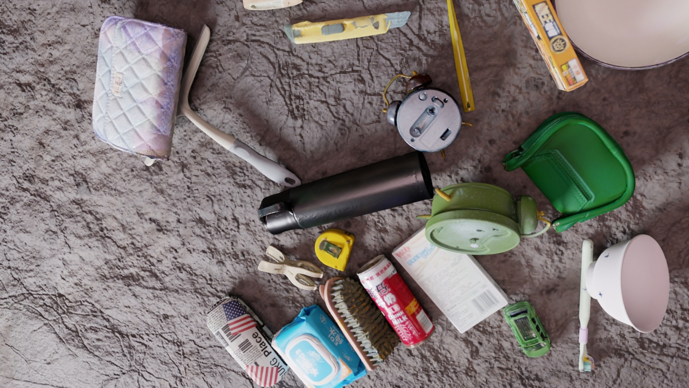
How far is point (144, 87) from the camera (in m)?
0.69
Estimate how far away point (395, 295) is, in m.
0.70
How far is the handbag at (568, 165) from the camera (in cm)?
61.4
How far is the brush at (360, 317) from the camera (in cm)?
74.8
